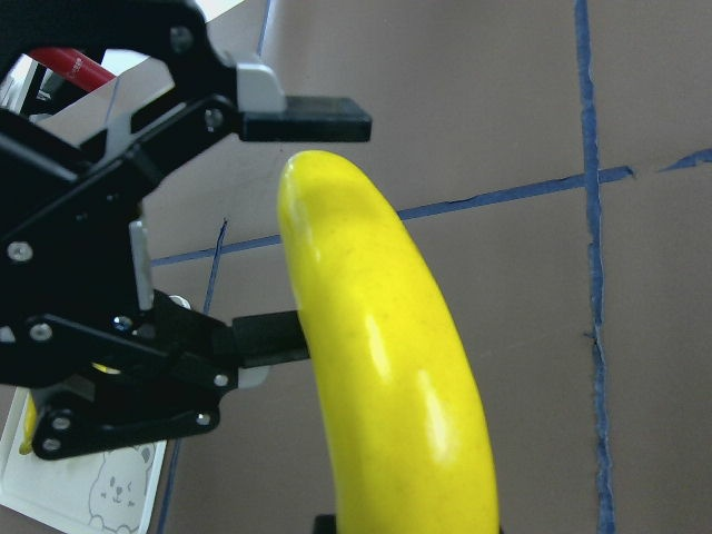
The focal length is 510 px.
The picture puts the spot at pixel (x=670, y=105) at a depth of 0.338 m.
The distance separating the spot at pixel (x=422, y=438) and the spot at pixel (x=622, y=132) is roughly 0.323 m.
In this image, the spot at pixel (x=572, y=159) is behind the spot at pixel (x=137, y=354) by roughly 0.208 m.
The distance from the camera to the spot at pixel (x=77, y=468) comes out to 0.608 m.
Seen from the camera, of the spot at pixel (x=622, y=132) and the spot at pixel (x=422, y=438) the further one is the spot at pixel (x=622, y=132).
